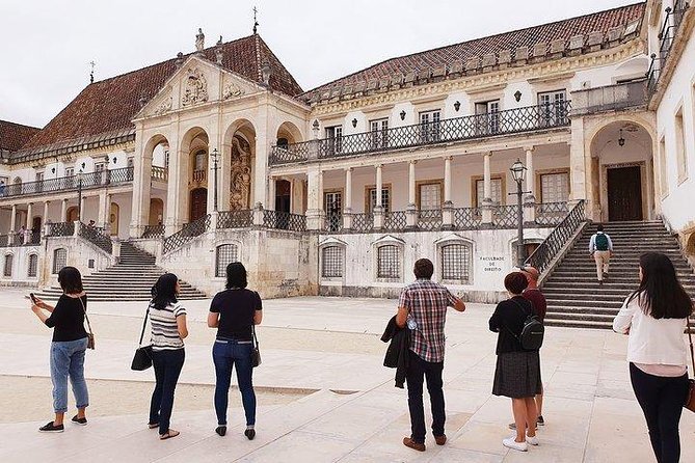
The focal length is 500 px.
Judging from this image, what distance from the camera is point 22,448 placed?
4180mm

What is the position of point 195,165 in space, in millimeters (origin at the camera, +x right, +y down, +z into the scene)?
(-9467, -4117, 31203)

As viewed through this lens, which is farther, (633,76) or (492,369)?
(633,76)

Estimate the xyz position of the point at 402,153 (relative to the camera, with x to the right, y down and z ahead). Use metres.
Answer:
(2.49, -3.55, 22.61)

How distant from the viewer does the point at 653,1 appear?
1688cm

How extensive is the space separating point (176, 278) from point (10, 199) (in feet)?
131

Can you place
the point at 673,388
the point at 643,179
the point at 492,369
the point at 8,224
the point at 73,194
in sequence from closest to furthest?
the point at 673,388, the point at 492,369, the point at 643,179, the point at 73,194, the point at 8,224

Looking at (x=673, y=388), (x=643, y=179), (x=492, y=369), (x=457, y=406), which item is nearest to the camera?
(x=673, y=388)

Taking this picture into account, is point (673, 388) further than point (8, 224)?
No

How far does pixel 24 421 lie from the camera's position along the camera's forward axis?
16.6 feet

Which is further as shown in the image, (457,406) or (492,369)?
(492,369)

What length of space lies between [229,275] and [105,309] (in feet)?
46.8

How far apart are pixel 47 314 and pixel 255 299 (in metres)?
16.5

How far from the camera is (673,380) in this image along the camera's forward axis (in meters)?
3.31

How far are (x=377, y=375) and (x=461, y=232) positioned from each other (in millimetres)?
14088

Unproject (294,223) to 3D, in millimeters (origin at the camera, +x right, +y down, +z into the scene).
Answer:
(-2550, -375, 24062)

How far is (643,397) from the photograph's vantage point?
341 centimetres

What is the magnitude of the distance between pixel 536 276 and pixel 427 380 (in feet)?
5.01

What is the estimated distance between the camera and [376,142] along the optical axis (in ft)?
78.6

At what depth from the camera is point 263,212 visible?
21922 mm

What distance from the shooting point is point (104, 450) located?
4.13 m

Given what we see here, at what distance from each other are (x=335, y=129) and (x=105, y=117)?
66.4 feet

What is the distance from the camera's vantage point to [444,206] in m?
20.9
